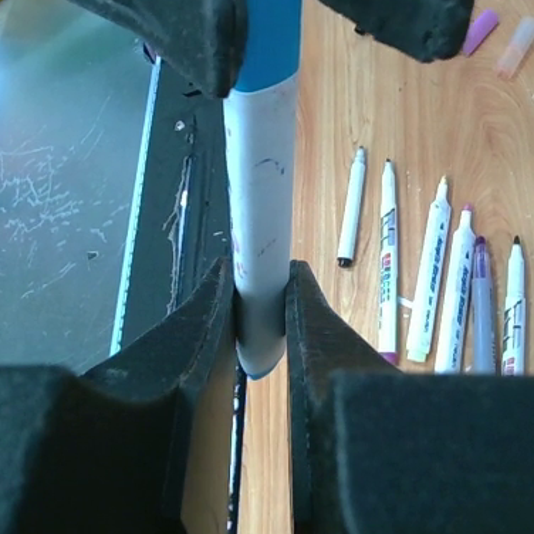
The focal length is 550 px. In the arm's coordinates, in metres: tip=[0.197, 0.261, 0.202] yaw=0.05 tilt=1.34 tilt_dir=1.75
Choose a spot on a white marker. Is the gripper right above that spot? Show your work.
White marker: pixel (421, 334)
Going straight down, the gripper lands at: (452, 369)
Gap right in the picture ≈ -0.014 m
Gap up in the picture ≈ 0.019 m
Picture right, in the arm's axes = (cos(yaw), sin(yaw)) = (cos(0.05), sin(0.05)) = (0.999, 0.050)
Picture up, in the arm's axes = (-sin(yaw), cos(yaw)) = (-0.050, 0.999)
Move = gap right · picture right + gap up · picture up = -0.014 · (0.999, 0.050) + 0.019 · (-0.050, 0.999) = (-0.015, 0.018) m
Target = tip + move = (0.197, 0.261) + (-0.015, 0.018) = (0.182, 0.279) m
Distance to move = √((-0.015)² + 0.018²) = 0.023 m
Lined up (within 0.02 m)? 0.023 ≥ 0.02, so no
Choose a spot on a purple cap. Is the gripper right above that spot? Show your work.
Purple cap: pixel (483, 24)
Going straight down, the gripper lands at: (452, 369)
Gap right in the picture ≈ 0.050 m
Gap up in the picture ≈ 0.213 m
Picture right, in the arm's axes = (cos(yaw), sin(yaw)) = (cos(0.05), sin(0.05)) = (0.999, 0.050)
Picture up, in the arm's axes = (-sin(yaw), cos(yaw)) = (-0.050, 0.999)
Move = gap right · picture right + gap up · picture up = 0.050 · (0.999, 0.050) + 0.213 · (-0.050, 0.999) = (0.039, 0.215) m
Target = tip + move = (0.197, 0.261) + (0.039, 0.215) = (0.236, 0.476) m
Distance to move = √(0.039² + 0.215²) = 0.219 m
Lined up (within 0.02 m)? 0.219 ≥ 0.02, so no
